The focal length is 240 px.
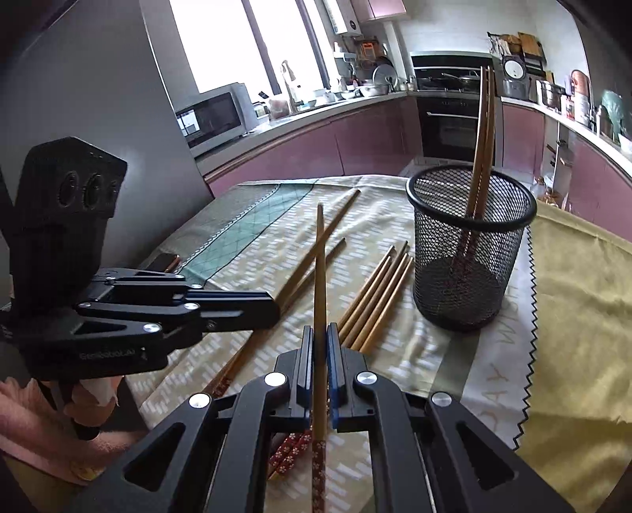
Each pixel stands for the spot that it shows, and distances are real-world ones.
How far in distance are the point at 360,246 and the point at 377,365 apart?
0.139 metres

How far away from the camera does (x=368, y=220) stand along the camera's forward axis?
0.957 feet

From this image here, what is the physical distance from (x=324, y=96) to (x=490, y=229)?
6.855 ft

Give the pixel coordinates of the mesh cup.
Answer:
(470, 244)

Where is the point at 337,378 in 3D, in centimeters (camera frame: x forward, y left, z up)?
(8.0, -0.7, -3.7)

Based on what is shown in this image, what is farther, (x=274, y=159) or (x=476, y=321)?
(x=274, y=159)

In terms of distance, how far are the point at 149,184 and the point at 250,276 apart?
0.414 meters

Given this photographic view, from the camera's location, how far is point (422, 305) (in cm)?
17.7

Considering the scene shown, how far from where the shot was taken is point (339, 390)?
7.5 cm

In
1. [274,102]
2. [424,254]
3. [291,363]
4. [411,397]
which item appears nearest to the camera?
[411,397]

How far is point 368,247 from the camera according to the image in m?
0.258

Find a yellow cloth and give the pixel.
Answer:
[573,284]

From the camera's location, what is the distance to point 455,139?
5.782 feet

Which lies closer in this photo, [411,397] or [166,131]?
[411,397]

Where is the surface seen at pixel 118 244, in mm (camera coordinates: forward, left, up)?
(410, 449, 66)

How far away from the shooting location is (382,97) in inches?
52.91

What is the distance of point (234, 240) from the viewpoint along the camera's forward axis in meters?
0.349

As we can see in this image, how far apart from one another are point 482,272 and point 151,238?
614 mm

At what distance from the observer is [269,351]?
193 mm
